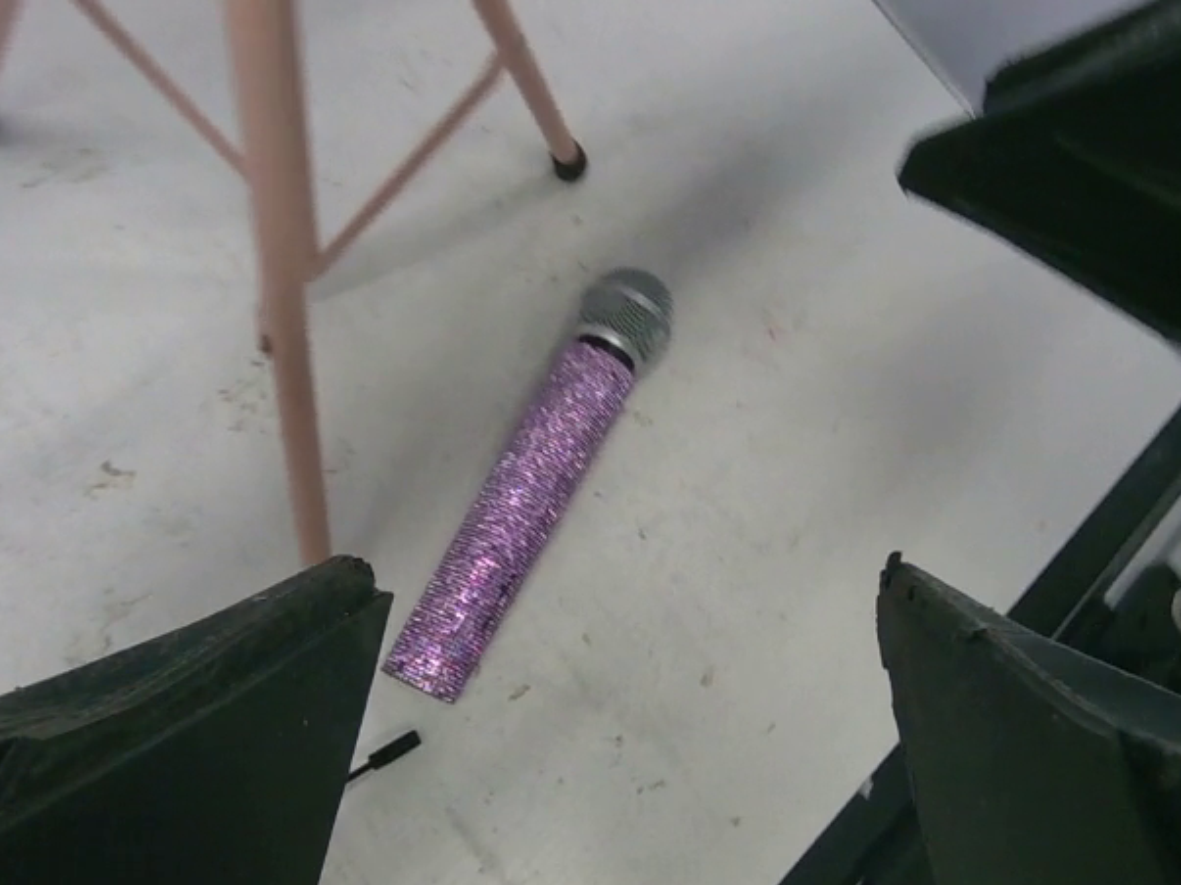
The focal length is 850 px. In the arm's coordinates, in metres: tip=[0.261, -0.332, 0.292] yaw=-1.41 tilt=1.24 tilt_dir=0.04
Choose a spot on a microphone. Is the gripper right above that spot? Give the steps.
Microphone: pixel (619, 341)
Where the gripper would land: (463, 696)
Offset right in the picture ≈ 0.061 m
Offset up in the picture ≈ 0.174 m
Picture right, in the arm's axes = (cos(yaw), sin(yaw)) = (cos(-1.41), sin(-1.41)) = (0.160, -0.987)
Picture up, in the arm's axes = (-sin(yaw), cos(yaw)) = (0.987, 0.160)
Move = offset right × picture right + offset up × picture up = 0.061 × (0.160, -0.987) + 0.174 × (0.987, 0.160) = (0.181, -0.032) m
New position = tip + move = (0.261, -0.332) + (0.181, -0.032) = (0.442, -0.364) m
Length of the move = √(0.181² + (-0.032)²) = 0.184 m
Lined up (within 0.02 m)? 0.184 ≥ 0.02, so no
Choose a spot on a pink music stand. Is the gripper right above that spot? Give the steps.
Pink music stand: pixel (286, 273)
Where the gripper would land: (463, 696)
Offset right in the picture ≈ -0.078 m
Offset up in the picture ≈ 0.110 m
Picture right, in the arm's axes = (cos(yaw), sin(yaw)) = (cos(-1.41), sin(-1.41)) = (0.160, -0.987)
Picture up, in the arm's axes = (-sin(yaw), cos(yaw)) = (0.987, 0.160)
Move = offset right × picture right + offset up × picture up = -0.078 × (0.160, -0.987) + 0.110 × (0.987, 0.160) = (0.096, 0.095) m
New position = tip + move = (0.261, -0.332) + (0.096, 0.095) = (0.357, -0.237) m
Length of the move = √(0.096² + 0.095²) = 0.135 m
Lined up (within 0.02 m)? 0.135 ≥ 0.02, so no
